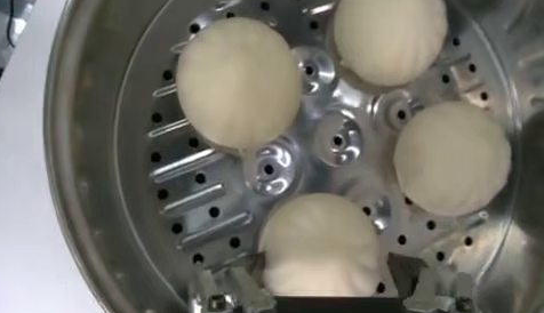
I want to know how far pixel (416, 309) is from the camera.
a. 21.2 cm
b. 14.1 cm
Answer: b
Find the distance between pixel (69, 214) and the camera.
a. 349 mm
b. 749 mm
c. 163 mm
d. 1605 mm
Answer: c
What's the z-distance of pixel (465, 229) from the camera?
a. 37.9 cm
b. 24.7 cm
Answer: b
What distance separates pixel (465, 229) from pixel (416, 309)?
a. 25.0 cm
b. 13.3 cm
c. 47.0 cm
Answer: b
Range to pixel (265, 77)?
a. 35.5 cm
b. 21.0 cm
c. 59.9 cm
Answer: b
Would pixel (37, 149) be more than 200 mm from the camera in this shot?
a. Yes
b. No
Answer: a
